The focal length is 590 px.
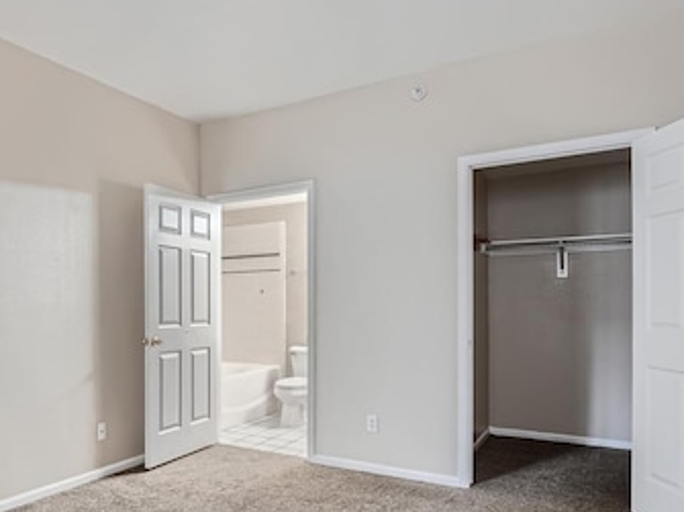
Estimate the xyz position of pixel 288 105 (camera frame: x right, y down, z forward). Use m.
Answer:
(-0.42, -1.08, 4.40)

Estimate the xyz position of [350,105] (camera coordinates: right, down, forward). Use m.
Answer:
(0.02, -1.01, 4.21)

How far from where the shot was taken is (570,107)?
145 inches

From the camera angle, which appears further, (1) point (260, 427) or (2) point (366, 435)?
(1) point (260, 427)

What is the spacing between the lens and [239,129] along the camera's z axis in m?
4.59

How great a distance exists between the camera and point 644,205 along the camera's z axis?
3.36 meters

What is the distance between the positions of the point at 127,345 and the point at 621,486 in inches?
127

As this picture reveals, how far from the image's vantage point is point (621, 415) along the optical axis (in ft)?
16.6

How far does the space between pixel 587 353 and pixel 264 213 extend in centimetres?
343

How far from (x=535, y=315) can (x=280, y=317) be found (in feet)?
8.11

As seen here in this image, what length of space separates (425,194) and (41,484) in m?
2.93

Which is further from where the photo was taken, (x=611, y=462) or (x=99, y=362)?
(x=611, y=462)

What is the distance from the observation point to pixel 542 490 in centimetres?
375

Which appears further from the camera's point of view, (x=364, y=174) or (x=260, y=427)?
(x=260, y=427)

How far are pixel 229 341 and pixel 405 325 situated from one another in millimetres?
3138

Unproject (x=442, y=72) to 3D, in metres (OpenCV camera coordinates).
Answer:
(0.57, -1.12, 3.98)

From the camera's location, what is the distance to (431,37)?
11.7ft

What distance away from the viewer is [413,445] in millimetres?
3869

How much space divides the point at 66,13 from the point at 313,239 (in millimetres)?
2090

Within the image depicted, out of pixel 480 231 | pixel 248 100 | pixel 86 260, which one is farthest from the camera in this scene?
pixel 480 231

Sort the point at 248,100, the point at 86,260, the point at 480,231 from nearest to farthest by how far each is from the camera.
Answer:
the point at 86,260, the point at 248,100, the point at 480,231

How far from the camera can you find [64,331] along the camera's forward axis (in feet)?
11.0

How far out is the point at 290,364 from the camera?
20.5 feet
